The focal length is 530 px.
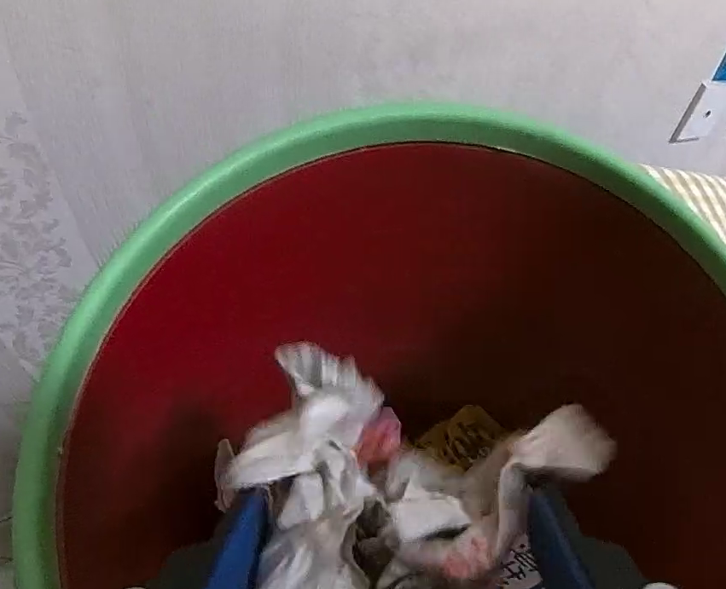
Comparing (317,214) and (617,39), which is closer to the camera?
(317,214)

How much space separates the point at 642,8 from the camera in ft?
1.138

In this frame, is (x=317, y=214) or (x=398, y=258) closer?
(x=317, y=214)

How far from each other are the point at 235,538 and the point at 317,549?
0.066 feet

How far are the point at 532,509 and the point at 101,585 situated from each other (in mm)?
117

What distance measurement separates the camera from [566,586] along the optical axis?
0.078m

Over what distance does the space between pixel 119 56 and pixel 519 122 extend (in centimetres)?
18.8

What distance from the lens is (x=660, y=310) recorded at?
0.178 metres

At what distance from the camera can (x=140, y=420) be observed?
16.2cm

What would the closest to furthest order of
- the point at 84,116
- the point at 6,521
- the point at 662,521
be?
the point at 662,521 < the point at 84,116 < the point at 6,521

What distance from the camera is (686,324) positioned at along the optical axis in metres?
0.170

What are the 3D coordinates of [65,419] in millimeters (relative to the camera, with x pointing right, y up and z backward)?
(-81, -31, -123)

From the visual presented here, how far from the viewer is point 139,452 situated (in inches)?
6.33

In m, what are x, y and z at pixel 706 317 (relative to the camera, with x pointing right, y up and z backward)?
(0.125, -0.005, -0.162)

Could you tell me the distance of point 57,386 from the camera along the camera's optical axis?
0.405 feet

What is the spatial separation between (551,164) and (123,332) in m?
0.156

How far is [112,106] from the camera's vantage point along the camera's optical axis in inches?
9.32

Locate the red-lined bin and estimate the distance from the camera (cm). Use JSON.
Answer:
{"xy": [431, 272], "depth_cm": 22.0}
